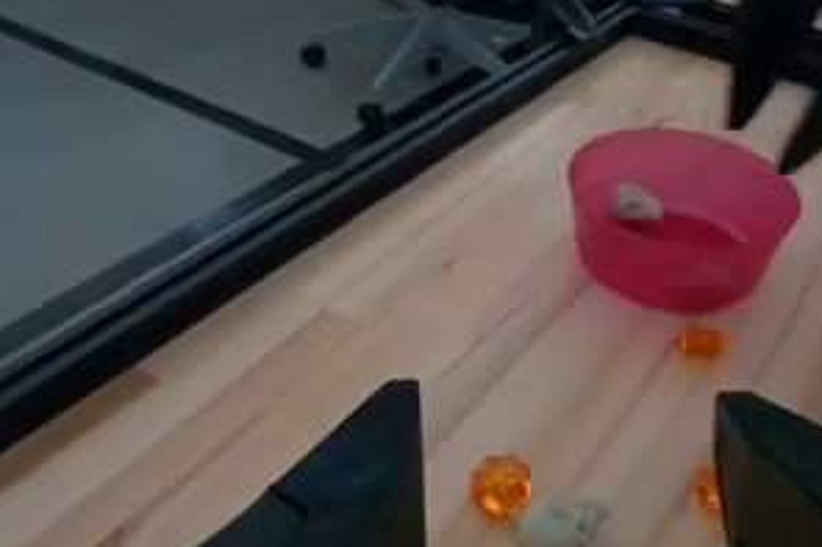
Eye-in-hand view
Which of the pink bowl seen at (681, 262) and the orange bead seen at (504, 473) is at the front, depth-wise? The orange bead
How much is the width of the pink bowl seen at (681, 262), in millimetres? 115 millimetres
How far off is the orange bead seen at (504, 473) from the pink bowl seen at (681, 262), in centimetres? 14.1 centimetres
